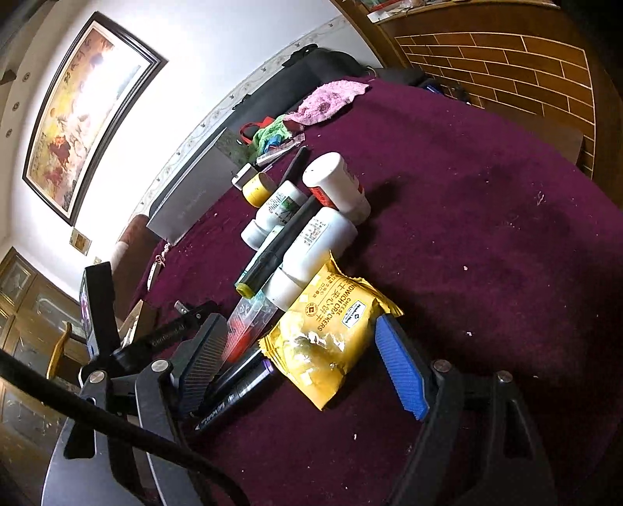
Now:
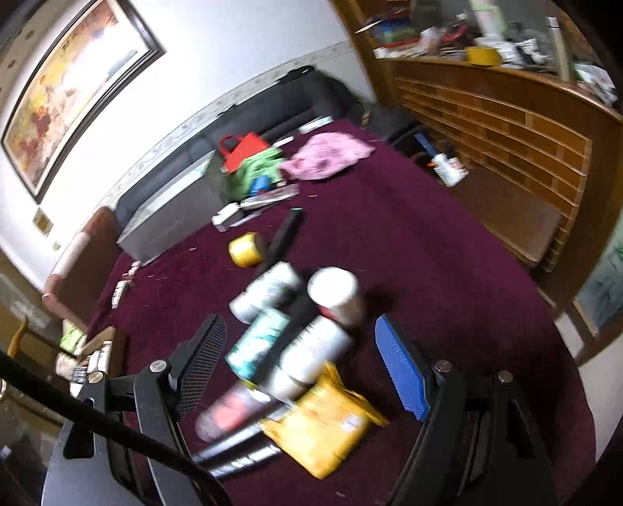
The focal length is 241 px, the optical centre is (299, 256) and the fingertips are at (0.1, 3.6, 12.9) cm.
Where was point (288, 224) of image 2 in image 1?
[295, 159]
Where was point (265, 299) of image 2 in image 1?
[270, 217]
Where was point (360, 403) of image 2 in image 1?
[367, 289]
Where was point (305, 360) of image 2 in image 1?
[303, 252]
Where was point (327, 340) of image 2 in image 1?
[325, 224]
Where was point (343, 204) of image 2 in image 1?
[345, 133]
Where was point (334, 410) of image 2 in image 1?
[336, 300]
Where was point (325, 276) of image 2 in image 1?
[314, 162]
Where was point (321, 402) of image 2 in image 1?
[321, 293]
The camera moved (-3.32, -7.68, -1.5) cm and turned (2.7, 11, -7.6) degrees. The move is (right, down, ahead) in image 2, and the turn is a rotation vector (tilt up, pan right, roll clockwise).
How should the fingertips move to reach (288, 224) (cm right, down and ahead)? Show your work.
Match in image 1: (295, 159)
Lens distortion: too large to triangulate
Depth ≈ 32.6 cm
Right of the camera = (x - centre x) × depth / focal length = (288 - 299) × 32.6 / 241 = -1.5 cm
Down from the camera = (y - centre y) × depth / focal length = (224 - 256) × 32.6 / 241 = -4.3 cm
Offset = (right, down, depth) - fingertips = (-1.5, -4.3, 32.6) - (0.1, 3.6, 12.9) = (-1.6, -7.9, 19.7) cm
Between the fingers? no
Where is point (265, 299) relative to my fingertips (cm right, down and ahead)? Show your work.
Match in image 1: (270, 217)
Lens distortion: small
With the camera's turn undone = (270, 217) rotated by (-2.7, -11, 7.6) degrees = (227, 220)
Disparity in y = 220 - 299 = -79 px
Pixels from centre = 220 - 256 = -36 px
Depth = (focal length × move down - pixels from centre × move ahead) / disparity = (241 × (-7.68) - (-36) × (-1.5)) / (-79) = (-1850.88 - 54) / (-79) = -1904.88 / (-79) = 24.1 cm
Right of the camera = (x - centre x) × depth / focal length = (265 - 299) × 24.1 / 241 = -3.4 cm
Down from the camera = (y - centre y) × depth / focal length = (299 - 256) × 24.1 / 241 = 4.3 cm
Offset = (right, down, depth) - fingertips = (-3.4, 4.3, 24.1) - (0.1, 3.6, 12.9) = (-3.5, 0.7, 11.2) cm
Between the fingers? no
